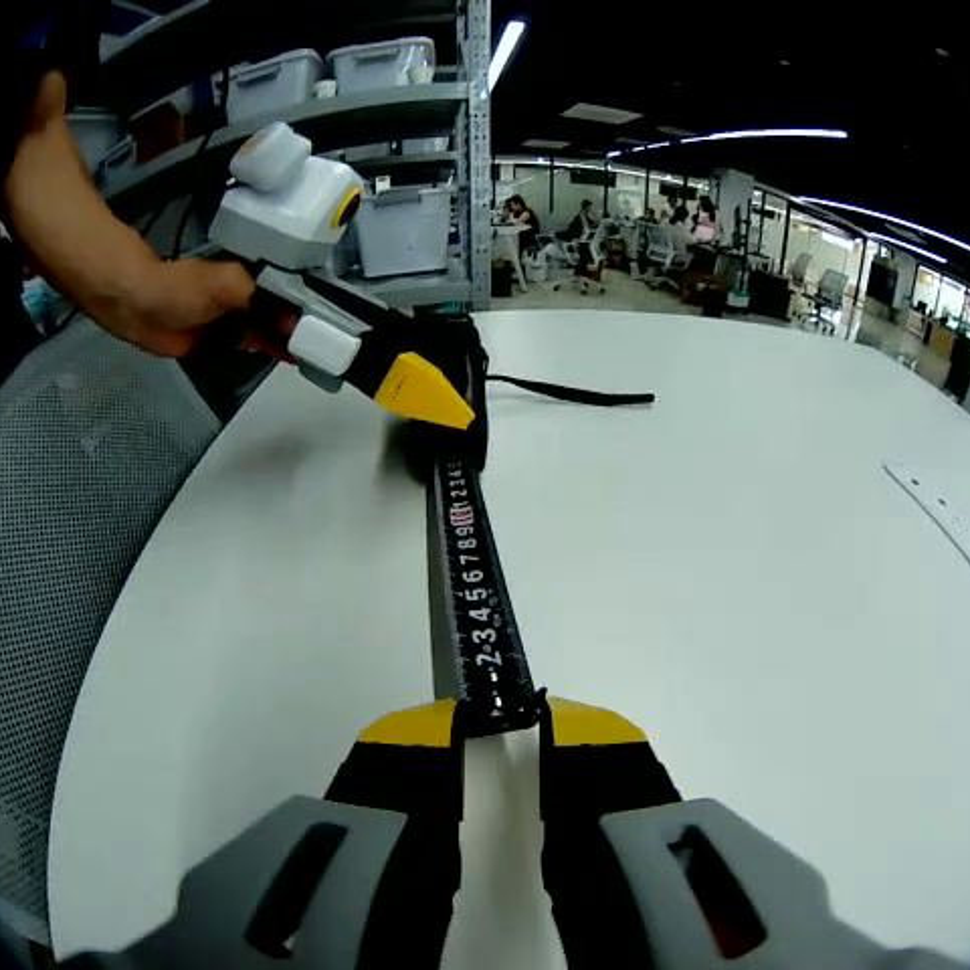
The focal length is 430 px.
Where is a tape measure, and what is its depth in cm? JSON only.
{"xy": [492, 675], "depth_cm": 12.1}
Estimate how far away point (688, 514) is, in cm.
22.5
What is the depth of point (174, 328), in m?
0.170
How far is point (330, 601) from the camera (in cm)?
18.0
